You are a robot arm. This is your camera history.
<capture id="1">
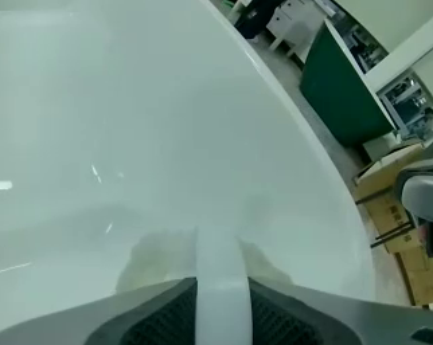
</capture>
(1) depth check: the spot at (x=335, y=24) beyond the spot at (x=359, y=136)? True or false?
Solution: true
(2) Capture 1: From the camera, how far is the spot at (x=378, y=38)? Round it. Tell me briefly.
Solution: Roughly 6 feet from the viewpoint.
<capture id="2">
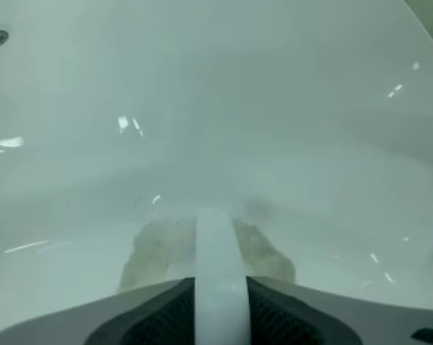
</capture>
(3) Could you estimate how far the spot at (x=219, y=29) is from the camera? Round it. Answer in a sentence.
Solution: It's roughly 1 foot from the lens.
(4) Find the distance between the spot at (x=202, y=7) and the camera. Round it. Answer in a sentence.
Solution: It's about 1 foot away.
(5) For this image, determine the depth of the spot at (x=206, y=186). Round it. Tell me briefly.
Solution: Around 1 foot.
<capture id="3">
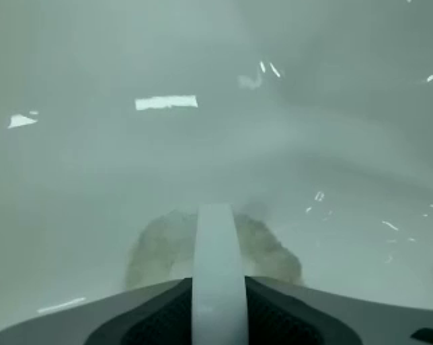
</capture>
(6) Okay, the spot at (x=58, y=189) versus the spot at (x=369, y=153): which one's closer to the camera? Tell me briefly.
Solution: Going with the spot at (x=58, y=189).
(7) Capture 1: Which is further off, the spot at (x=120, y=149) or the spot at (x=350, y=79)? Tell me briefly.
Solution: the spot at (x=350, y=79)
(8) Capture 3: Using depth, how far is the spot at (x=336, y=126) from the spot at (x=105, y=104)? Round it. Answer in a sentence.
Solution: My estimate is 1 foot.
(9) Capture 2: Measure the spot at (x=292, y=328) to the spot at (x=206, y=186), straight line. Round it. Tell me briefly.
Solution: Looks like 1 foot.
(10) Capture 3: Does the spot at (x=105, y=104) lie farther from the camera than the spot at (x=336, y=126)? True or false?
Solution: false
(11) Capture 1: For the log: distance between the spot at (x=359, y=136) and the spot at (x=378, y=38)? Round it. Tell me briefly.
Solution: Roughly 4 feet in a straight line.
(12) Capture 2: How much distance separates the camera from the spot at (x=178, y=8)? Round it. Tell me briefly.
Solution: About 1 foot from the camera.
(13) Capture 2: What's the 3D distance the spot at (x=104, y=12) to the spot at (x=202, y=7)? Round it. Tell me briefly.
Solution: Approximately 1 foot.
